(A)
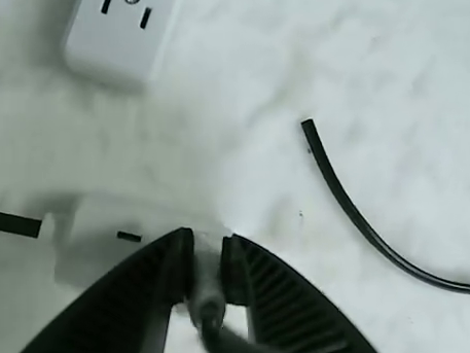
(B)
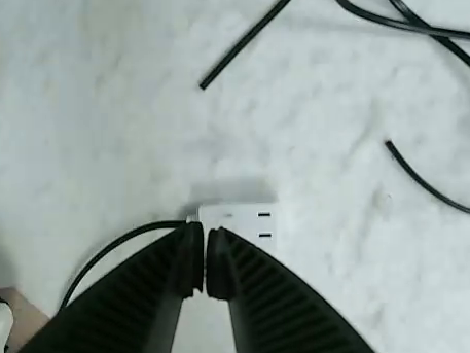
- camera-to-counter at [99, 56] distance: 291 mm
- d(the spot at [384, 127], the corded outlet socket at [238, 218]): 102 mm
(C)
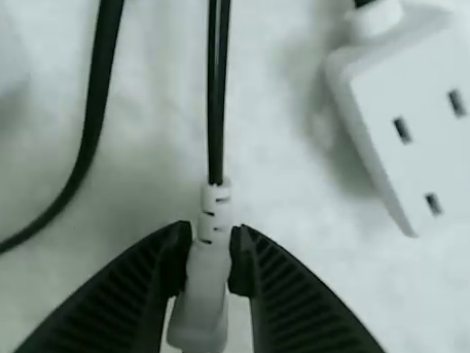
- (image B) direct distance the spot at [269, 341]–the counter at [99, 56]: 245 mm
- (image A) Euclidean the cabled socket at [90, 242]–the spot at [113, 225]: 8 mm
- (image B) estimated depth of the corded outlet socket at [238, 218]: 263 mm
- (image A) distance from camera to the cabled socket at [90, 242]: 139 mm
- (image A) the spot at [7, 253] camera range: 135 mm
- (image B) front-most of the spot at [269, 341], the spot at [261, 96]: The spot at [269, 341]
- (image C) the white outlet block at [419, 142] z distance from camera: 102 mm
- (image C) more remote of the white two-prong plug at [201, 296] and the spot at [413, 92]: The white two-prong plug at [201, 296]
